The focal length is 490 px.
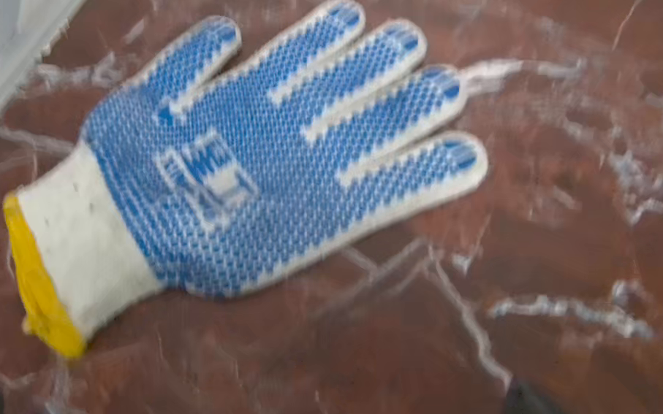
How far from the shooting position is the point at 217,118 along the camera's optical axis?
230mm

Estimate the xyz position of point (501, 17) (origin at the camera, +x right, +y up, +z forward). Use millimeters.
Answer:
(93, 100, 281)

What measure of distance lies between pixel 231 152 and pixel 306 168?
0.035 metres

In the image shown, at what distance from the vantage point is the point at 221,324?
0.628 feet

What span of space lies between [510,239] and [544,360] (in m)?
0.044

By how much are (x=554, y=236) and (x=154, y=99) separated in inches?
7.35

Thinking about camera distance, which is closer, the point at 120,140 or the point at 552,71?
the point at 120,140

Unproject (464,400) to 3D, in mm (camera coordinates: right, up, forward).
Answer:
(43, -60, 187)

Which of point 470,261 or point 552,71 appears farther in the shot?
point 552,71

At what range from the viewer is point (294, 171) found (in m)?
0.219

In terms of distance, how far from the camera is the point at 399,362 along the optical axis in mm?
191

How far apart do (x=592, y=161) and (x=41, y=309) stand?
23.7 centimetres

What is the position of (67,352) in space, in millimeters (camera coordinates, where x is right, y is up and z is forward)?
(-97, -50, 177)

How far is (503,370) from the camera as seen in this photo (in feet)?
0.633

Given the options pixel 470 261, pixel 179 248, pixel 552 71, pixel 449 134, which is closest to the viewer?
pixel 179 248

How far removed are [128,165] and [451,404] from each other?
15.3 cm

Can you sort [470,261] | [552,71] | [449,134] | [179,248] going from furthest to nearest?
[552,71], [449,134], [470,261], [179,248]

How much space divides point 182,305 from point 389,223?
9.0cm

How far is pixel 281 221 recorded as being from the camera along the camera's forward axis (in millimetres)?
206

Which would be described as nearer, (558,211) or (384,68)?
(558,211)

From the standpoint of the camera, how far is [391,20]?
277 mm

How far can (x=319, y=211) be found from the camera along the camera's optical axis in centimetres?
21.1

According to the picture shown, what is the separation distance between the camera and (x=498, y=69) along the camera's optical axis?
26.2cm
